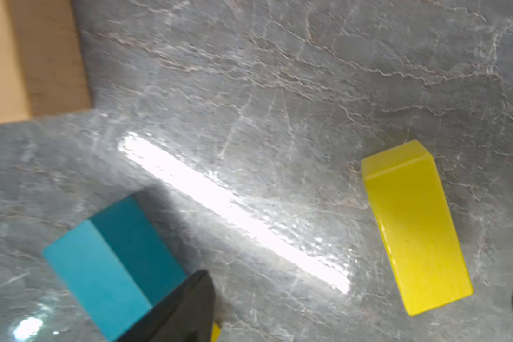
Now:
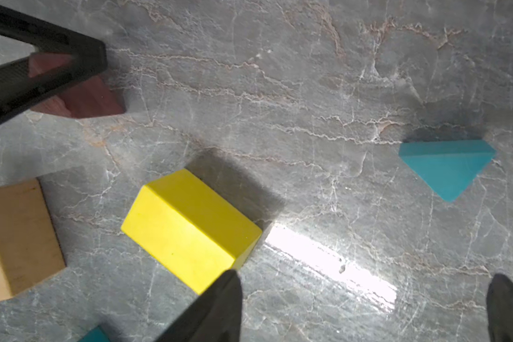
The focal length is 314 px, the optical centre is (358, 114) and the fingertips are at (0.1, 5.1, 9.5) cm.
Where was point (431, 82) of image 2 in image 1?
out of view
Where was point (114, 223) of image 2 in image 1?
[184, 54]
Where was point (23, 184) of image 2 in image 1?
out of view
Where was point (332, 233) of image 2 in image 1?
[481, 99]
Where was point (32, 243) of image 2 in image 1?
[56, 56]
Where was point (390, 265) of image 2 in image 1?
out of view
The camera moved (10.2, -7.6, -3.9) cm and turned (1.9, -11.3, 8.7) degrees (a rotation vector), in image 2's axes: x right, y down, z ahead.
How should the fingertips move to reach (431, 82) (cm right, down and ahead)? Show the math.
Match in image 1: out of view, so can't triangulate
Depth by eye: about 16.1 cm
Right of the camera: about 3.8 cm
Down from the camera: about -1.5 cm
From the fingertips = (right, down, depth) - fingertips = (3.8, -1.5, 16.1) - (0.1, 5.1, 9.5) = (3.7, -6.6, 6.6) cm
Between the fingers? no
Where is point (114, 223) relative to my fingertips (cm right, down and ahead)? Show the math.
Match in image 1: (184, 54)
Lens distortion: small
With the camera's turn undone = (184, 54) rotated by (-1.9, 11.3, -8.7) degrees = (253, 89)
Parallax in x = 253 - 114 = 139 px
Pixels from centre = 253 - 358 = -105 px
Depth = (focal length * move right - pixels from centre * move ahead) / parallax = (314 * 10.2 - (-105) * (-3.9)) / 139 = (3202.8 - 409.5) / 139 = 2793.3 / 139 = 20.1 cm
Right of the camera: about -15.7 cm
Down from the camera: about 6.6 cm
From the fingertips = (right, down, depth) - fingertips = (-15.7, 6.6, 20.1) - (0.1, 5.1, 9.5) = (-15.8, 1.5, 10.6) cm
Between the fingers? no
